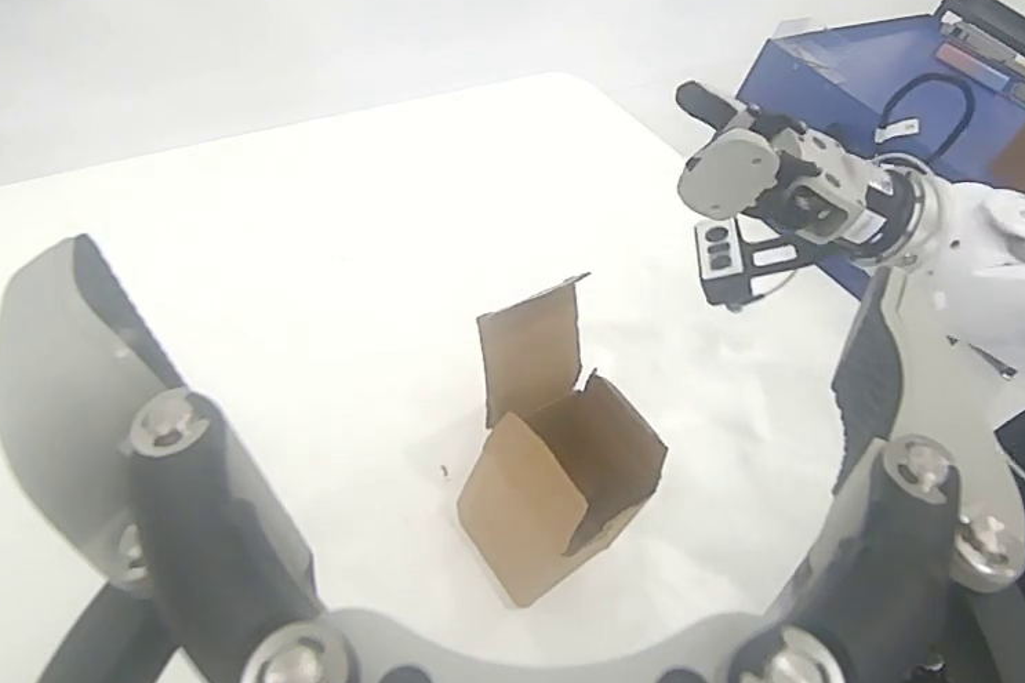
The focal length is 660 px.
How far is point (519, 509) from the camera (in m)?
0.38
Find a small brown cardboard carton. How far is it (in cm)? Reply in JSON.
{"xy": [540, 464], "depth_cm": 35.3}
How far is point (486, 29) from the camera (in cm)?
243.6
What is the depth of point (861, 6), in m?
4.08
